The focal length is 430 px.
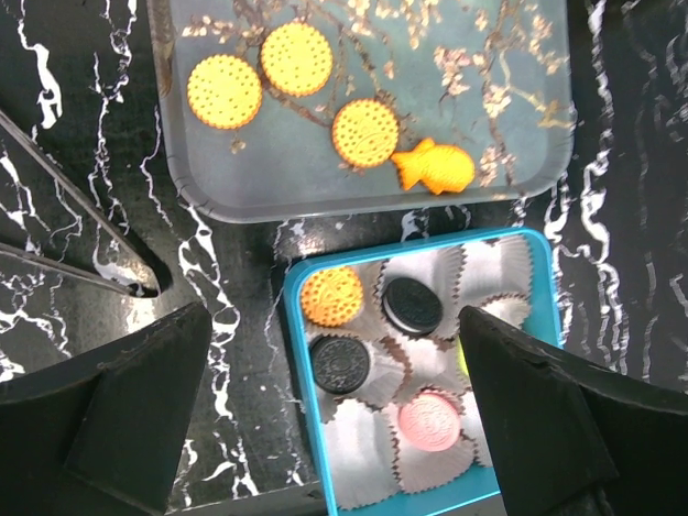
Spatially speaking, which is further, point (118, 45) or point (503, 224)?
point (503, 224)

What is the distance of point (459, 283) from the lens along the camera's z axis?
1.050 feet

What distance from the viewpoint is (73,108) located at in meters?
0.28

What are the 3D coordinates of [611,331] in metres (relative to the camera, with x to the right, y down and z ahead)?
(0.244, 0.067, 0.387)

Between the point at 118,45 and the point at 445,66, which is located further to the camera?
the point at 445,66

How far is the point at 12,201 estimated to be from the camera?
0.27 meters

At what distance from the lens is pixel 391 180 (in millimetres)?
324

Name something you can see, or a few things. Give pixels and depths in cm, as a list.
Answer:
- orange cookie (331, 296): 30.8 cm

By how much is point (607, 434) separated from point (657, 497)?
10mm

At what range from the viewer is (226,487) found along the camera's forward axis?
12.35 inches

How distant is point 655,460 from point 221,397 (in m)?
0.29

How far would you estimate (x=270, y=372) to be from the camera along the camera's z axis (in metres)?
0.32

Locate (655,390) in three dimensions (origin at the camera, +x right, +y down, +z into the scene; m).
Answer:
(0.060, 0.025, 0.082)

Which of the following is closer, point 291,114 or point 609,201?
point 291,114

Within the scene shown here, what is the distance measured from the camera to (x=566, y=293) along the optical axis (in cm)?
37.4

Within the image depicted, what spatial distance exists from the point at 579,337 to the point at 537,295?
95 millimetres

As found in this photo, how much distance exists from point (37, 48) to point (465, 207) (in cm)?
31.6

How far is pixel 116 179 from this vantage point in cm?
28.6
